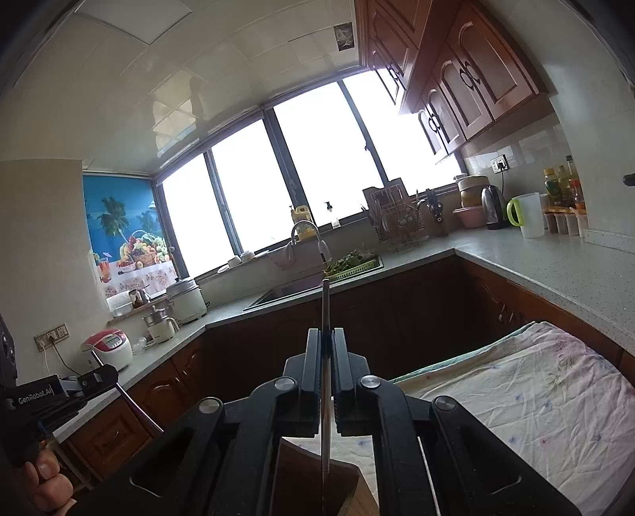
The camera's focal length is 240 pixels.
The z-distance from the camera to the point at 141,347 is 118.2 cm.
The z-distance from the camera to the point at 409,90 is 106.0 cm.
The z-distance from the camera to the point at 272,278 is 178.7 cm.
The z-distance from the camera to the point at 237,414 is 6.8 cm.
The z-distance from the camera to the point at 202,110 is 144.8 cm.
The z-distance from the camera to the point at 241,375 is 137.2 cm.
